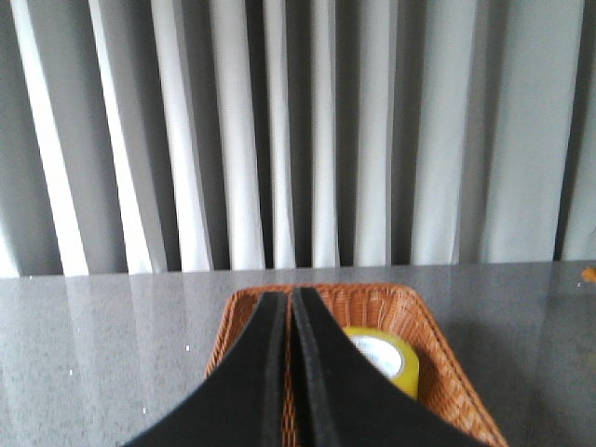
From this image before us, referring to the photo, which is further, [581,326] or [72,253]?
[72,253]

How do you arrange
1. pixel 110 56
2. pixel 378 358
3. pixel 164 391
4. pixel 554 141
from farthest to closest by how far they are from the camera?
pixel 554 141 > pixel 110 56 > pixel 164 391 > pixel 378 358

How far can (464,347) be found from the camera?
592 millimetres

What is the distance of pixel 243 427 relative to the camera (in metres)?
0.061

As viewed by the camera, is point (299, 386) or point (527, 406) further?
point (527, 406)

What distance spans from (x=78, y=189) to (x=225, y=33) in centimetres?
36.1

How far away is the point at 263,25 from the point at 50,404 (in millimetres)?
600

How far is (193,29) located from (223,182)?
0.868 feet

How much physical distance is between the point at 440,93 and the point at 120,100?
20.22 inches

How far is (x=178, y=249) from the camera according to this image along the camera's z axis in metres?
0.871

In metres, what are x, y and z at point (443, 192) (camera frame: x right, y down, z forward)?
(0.252, -0.018, 0.794)

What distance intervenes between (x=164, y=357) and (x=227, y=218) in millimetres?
310

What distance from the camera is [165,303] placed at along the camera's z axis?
0.722 metres

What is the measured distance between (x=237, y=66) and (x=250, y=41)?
0.050 meters

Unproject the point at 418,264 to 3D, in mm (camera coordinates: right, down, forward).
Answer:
(223, 115, 850)

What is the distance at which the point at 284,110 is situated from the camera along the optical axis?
2.464 ft

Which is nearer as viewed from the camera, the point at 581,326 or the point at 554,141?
the point at 581,326

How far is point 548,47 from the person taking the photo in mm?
718

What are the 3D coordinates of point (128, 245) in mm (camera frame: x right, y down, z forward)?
(-303, 76, 819)

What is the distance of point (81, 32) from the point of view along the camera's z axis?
739mm

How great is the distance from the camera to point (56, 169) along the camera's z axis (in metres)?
0.760

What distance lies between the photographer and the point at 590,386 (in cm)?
51.4

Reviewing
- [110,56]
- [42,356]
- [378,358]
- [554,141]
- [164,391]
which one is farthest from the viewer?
[554,141]
